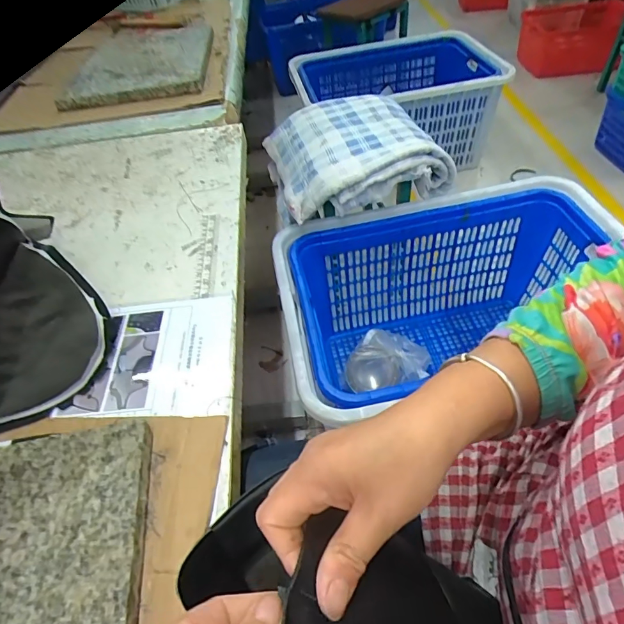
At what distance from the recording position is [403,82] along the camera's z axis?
2087 mm

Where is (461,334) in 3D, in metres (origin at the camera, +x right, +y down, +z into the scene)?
(0.462, 0.068, 1.319)

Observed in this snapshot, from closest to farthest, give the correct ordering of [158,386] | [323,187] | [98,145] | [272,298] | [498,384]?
[498,384] → [158,386] → [98,145] → [323,187] → [272,298]

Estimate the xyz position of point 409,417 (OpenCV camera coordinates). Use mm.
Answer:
(58, 63, 252)

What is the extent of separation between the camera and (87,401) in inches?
16.35

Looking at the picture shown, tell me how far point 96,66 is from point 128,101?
20.7 centimetres

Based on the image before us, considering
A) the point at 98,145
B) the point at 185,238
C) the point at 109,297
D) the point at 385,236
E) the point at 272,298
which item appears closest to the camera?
the point at 109,297

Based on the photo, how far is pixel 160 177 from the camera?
67.5 cm

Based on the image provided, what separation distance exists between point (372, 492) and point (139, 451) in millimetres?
211

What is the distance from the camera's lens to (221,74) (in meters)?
0.94

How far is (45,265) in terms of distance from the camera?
0.47 m

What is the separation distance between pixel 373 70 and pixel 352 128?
1096 mm

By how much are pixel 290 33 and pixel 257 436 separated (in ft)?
7.18

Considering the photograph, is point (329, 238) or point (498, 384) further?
point (329, 238)

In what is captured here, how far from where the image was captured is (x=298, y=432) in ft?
3.83

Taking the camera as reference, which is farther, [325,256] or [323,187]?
[325,256]

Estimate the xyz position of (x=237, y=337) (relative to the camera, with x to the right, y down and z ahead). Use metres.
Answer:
(-0.081, 0.028, 0.465)

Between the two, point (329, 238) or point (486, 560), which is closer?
point (486, 560)

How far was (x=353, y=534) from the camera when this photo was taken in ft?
0.77

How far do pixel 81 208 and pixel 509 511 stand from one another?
0.67m

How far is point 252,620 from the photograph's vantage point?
0.21 metres

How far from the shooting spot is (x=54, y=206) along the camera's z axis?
0.65 m

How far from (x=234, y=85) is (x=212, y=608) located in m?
0.94
